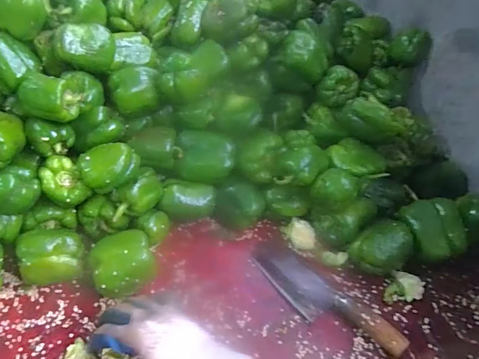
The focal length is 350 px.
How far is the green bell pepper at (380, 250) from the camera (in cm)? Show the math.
Opposite edges: (347, 250), (413, 250)
Actual size ≈ 9.8 cm
Size in the image = 413 - 347 = 66 px
Distance from the camera = focal length × actual size / size in the image = 350 × 9.8 / 66 = 52.0 cm
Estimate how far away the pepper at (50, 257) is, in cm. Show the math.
Opposite edges: (15, 252), (84, 252)
Actual size ≈ 9.5 cm
Size in the image = 84 - 15 = 69 px
Distance from the camera = focal length × actual size / size in the image = 350 × 9.5 / 69 = 48.2 cm
